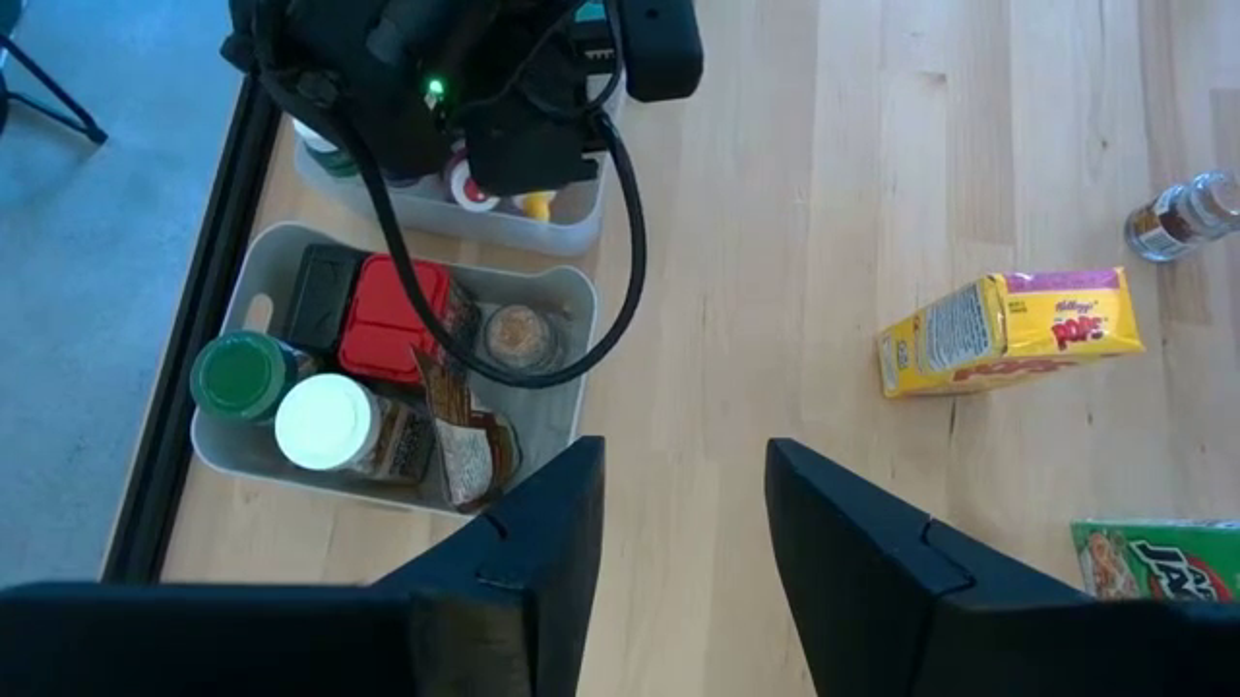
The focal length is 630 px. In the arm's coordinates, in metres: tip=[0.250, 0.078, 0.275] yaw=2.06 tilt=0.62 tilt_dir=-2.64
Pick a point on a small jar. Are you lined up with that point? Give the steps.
Small jar: at (1190, 215)
Going straight down, the gripper lands at: (648, 510)
Error right in the picture ≈ 0.336 m
Error up in the picture ≈ 0.175 m
Picture right, in the arm's axes = (cos(yaw), sin(yaw)) = (cos(2.06), sin(2.06)) = (-0.470, 0.883)
Picture up, in the arm's axes = (-sin(yaw), cos(yaw)) = (-0.883, -0.470)
Move = error right × picture right + error up × picture up = 0.336 × (-0.470, 0.883) + 0.175 × (-0.883, -0.470) = (-0.312, 0.214) m
New position = tip + move = (0.250, 0.078) + (-0.312, 0.214) = (-0.062, 0.292) m
Length of the move = √((-0.312)² + 0.214²) = 0.378 m
Lined up (within 0.02 m)? 0.378 ≥ 0.02, so no
